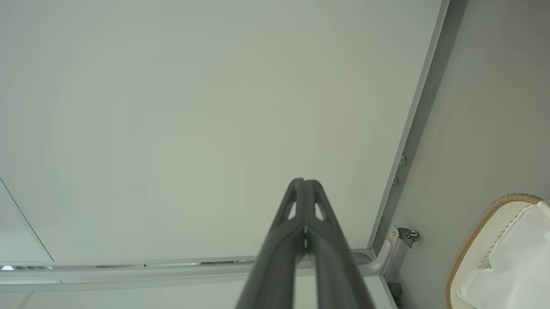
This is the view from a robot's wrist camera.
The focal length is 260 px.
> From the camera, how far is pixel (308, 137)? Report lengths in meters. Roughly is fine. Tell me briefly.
Relative to the camera, pixel (308, 137) sits at a depth of 0.73 m.
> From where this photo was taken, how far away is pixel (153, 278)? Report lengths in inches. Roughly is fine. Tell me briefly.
In camera coordinates, pixel (153, 278) has a depth of 33 in.
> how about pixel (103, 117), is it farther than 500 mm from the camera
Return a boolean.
True
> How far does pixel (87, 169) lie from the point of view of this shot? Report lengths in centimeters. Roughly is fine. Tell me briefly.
In camera coordinates, pixel (87, 169) has a depth of 75 cm.
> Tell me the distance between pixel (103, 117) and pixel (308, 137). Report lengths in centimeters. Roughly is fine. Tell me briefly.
Measured in 3D, the distance from pixel (103, 117) to pixel (308, 137) is 53 cm.
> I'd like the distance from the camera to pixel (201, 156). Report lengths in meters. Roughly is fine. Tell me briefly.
Pixel (201, 156) is at a depth of 0.75 m.
